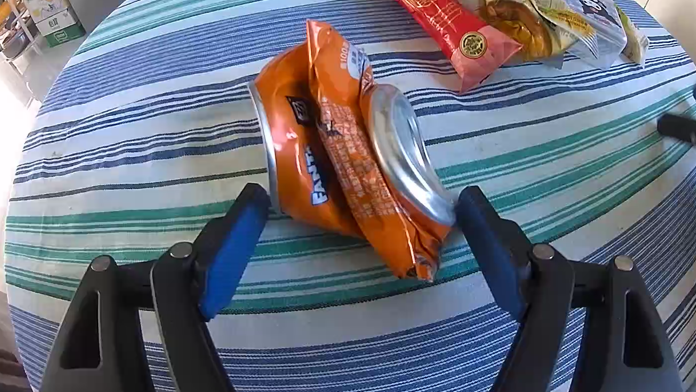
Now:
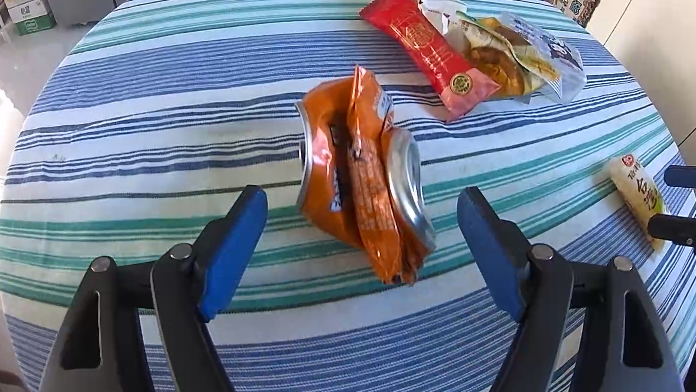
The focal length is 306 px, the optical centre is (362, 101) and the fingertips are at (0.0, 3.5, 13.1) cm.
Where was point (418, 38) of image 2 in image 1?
out of view
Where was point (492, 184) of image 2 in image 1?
[517, 167]
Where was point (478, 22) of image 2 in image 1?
out of view
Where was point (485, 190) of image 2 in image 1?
[507, 175]
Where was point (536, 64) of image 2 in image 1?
[564, 17]
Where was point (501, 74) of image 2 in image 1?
[523, 31]
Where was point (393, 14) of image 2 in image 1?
out of view
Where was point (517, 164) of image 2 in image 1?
[548, 141]
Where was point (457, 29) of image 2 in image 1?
out of view
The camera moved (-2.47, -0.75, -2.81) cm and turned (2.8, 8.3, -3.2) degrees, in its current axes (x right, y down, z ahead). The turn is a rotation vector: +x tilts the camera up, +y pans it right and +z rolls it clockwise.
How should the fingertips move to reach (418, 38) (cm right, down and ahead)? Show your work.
Same point in image 1: out of view, so can't triangulate
Estimated depth ≈ 19.0 cm
Right of the camera ≈ 3.6 cm
Down from the camera ≈ -4.0 cm
Offset = (right, down, depth) − fingertips = (3.6, -4.0, 19.0) − (0.0, 3.5, 13.1) = (3.6, -7.5, 5.9) cm
Would closing now pinch that exact spot? no
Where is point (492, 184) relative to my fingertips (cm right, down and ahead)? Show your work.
Same point in image 1: (517, 167)
Lens distortion: noticeable, but triangulation still works here
Corrected for the turn = (517, 167) rotated by (-2.8, -8.3, 3.2) degrees = (462, 185)
Disparity in x = 462 − 492 = -30 px
Pixels from centre = 462 − 362 = 100 px
Depth = (focal length × move right − pixels from centre × move ahead) ÷ disparity = (306 × (-2.47) − 100 × (-2.81)) ÷ (-30) = (-755.82 − (-281)) ÷ (-30) = -474.82 ÷ (-30) = 15.8 cm
Right of the camera ≈ 7.4 cm
Down from the camera ≈ 4.7 cm
Offset = (right, down, depth) − fingertips = (7.4, 4.7, 15.8) − (0.0, 3.5, 13.1) = (7.4, 1.2, 2.7) cm
Would closing now pinch that exact spot? no
